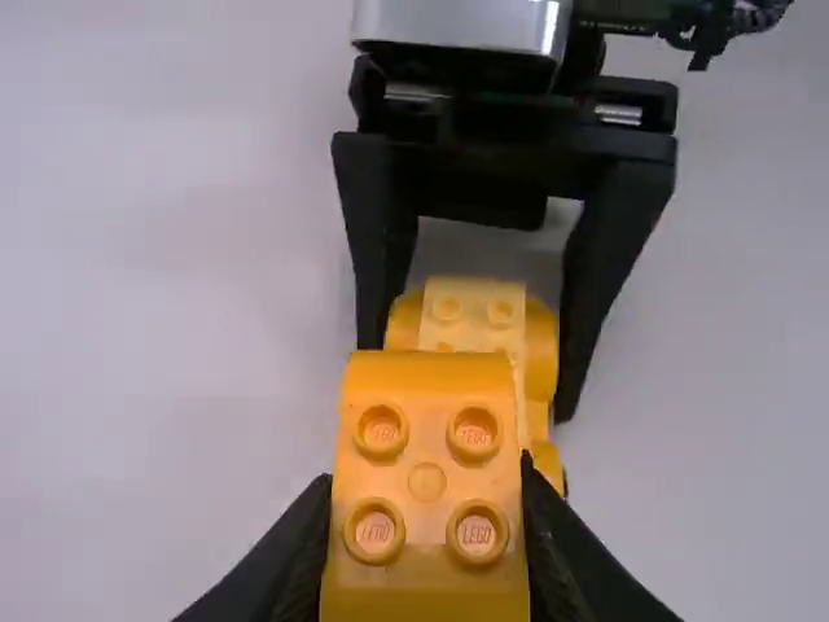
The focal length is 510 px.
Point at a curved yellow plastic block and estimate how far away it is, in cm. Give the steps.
Location: (428, 525)
Endpoints: (333, 486), (520, 486)
Apparent size = 520 - 333 = 187 px
True size: about 3.1 cm
Distance from the camera = focal length * true size / apparent size = 510 * 3.1 / 187 = 8.5 cm
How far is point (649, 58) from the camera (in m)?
0.30
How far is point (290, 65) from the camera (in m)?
0.30
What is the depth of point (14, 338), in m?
0.20
